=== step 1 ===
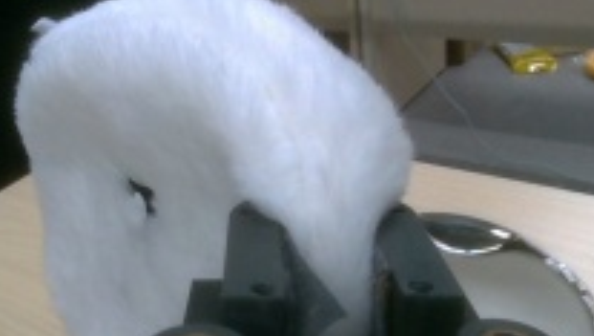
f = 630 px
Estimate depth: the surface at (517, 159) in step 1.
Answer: Roughly 1.8 metres.
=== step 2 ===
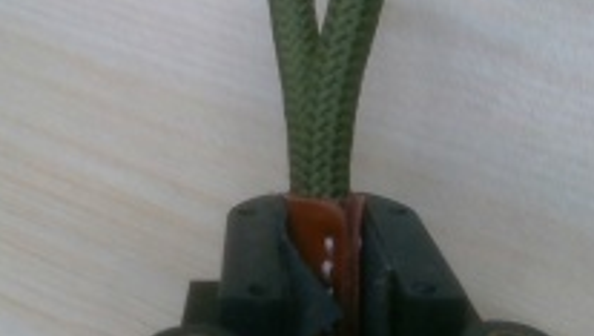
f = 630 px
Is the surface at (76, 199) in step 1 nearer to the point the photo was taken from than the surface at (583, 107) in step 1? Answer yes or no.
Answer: Yes.
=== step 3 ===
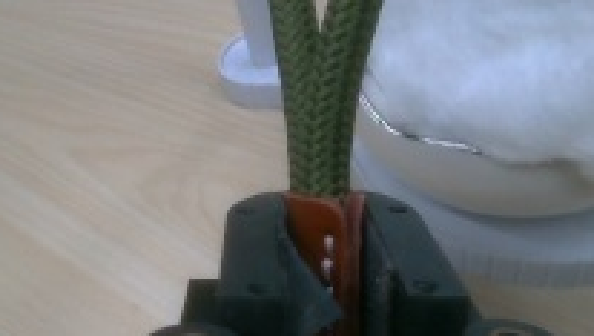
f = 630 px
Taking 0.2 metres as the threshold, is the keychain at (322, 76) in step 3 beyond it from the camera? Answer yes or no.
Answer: No.
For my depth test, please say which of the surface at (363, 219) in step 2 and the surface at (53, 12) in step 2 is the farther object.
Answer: The surface at (53, 12) in step 2, I'd say.
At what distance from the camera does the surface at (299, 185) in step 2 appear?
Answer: It's roughly 0.1 metres from the lens.
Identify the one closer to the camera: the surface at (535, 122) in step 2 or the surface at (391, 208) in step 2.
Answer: The nearer one is the surface at (391, 208) in step 2.
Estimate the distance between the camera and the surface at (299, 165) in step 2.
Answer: It's roughly 0.1 metres from the lens.
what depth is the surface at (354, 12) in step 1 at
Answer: Approximately 1.8 metres.
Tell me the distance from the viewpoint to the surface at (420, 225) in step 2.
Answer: 0.1 metres from the camera.
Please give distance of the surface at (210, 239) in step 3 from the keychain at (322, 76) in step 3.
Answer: Around 0.2 metres, point to point.
